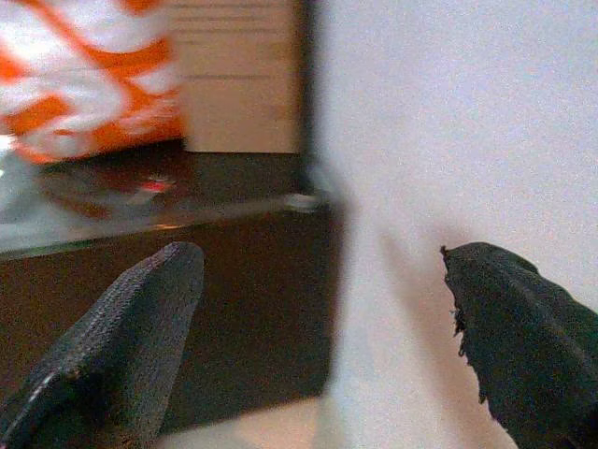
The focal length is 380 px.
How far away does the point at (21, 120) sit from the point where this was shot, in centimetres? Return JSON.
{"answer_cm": 56.5}
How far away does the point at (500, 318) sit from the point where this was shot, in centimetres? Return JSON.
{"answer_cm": 7.8}
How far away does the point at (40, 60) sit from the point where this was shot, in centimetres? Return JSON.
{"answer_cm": 51.5}
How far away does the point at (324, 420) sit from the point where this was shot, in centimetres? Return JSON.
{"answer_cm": 80.2}
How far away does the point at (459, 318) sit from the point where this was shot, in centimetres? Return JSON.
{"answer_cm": 10.3}
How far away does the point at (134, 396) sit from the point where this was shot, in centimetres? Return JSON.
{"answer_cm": 6.5}
